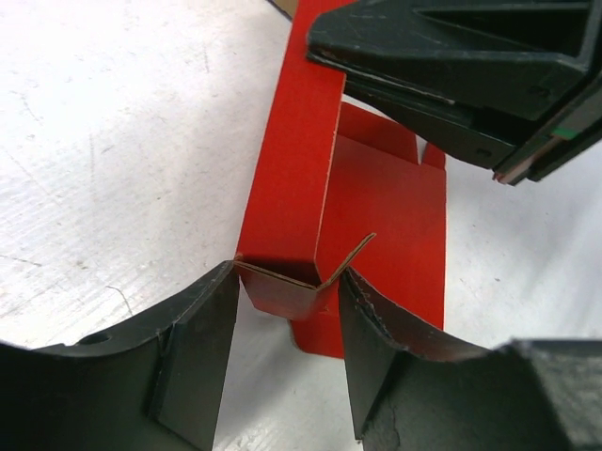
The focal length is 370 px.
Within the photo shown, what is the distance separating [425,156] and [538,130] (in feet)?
0.431

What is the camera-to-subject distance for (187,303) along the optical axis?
0.098 meters

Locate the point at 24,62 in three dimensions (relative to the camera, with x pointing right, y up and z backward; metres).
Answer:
(-0.136, 0.083, -0.181)

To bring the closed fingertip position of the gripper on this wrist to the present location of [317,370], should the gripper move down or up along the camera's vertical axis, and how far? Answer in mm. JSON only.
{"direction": "down", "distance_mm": 56}

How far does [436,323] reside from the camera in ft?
0.732

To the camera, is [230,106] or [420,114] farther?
[230,106]

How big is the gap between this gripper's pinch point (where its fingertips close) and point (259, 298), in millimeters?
18

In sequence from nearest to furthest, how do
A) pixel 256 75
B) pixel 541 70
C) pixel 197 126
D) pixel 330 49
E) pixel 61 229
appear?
pixel 541 70
pixel 330 49
pixel 61 229
pixel 197 126
pixel 256 75

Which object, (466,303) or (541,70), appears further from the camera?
(466,303)

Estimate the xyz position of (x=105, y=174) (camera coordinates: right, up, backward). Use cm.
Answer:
(-9.5, 2.7, -18.1)

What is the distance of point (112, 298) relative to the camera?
0.547 ft

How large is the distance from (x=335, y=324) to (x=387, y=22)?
14.1 centimetres

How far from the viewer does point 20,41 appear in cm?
18.3

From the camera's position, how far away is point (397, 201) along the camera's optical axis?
0.239 metres

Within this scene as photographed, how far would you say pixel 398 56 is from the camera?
0.397 ft

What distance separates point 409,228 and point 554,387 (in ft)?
0.696

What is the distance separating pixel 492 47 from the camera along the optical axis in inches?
4.51

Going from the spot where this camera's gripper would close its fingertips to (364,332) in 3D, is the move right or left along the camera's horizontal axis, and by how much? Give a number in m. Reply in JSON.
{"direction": "right", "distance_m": 0.021}

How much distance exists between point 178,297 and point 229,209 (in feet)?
0.328

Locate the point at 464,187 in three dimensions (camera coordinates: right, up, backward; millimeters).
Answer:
(120, 31, -268)

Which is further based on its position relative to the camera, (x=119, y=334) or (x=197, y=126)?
(x=197, y=126)

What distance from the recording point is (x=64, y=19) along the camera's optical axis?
0.194m

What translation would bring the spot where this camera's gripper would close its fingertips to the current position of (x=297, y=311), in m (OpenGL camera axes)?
(0.004, -0.018, -0.012)

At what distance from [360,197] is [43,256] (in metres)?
0.169

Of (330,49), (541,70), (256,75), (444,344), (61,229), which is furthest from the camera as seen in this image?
(256,75)

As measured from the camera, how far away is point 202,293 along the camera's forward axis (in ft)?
0.352

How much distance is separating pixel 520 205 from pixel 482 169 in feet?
0.140
